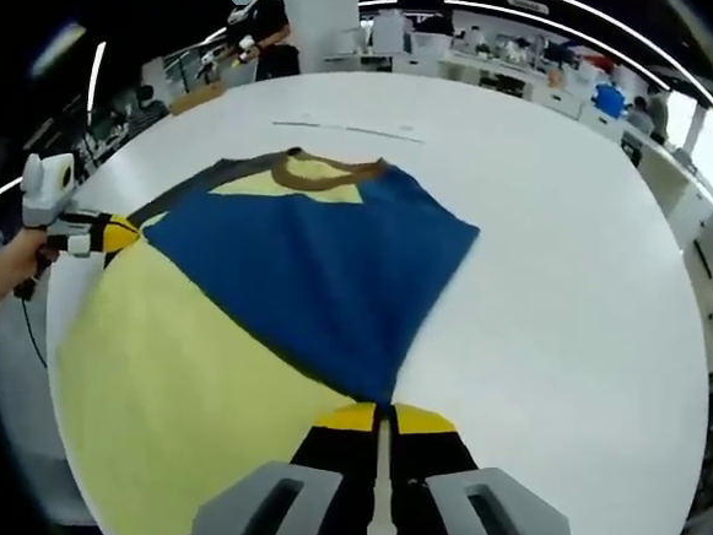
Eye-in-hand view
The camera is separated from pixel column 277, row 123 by 15.6 inches.
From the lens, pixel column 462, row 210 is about 7.8 inches away.
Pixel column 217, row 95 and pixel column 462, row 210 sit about 50.5 inches from each other.
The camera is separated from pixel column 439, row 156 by 10.3 inches.
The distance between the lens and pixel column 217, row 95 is 35.4 inches.
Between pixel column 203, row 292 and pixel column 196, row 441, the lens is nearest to pixel column 196, row 441.
